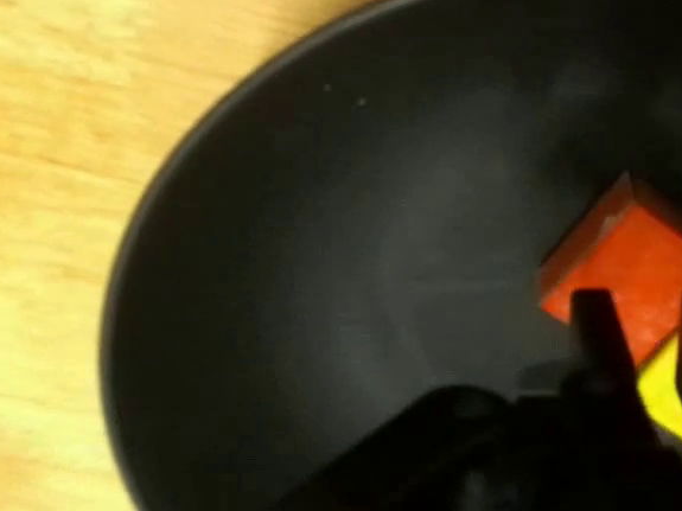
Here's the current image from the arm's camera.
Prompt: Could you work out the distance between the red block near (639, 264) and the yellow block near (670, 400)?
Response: 3.2 centimeters.

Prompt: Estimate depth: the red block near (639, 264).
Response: 16.9 centimeters.

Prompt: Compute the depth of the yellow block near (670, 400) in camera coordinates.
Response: 17.7 centimeters.

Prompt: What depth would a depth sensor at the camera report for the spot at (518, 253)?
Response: 19.5 centimeters.

